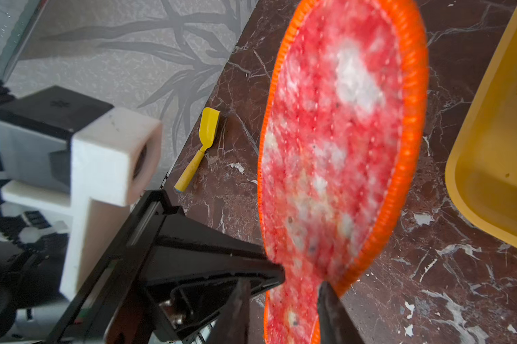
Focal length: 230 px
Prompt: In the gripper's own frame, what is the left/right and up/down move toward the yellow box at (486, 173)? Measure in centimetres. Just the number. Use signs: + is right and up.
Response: [23.1, -4.0]

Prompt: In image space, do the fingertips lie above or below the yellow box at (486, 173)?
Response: below

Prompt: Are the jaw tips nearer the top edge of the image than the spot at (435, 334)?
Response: yes

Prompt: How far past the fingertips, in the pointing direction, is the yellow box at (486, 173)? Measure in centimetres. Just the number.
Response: 16.4

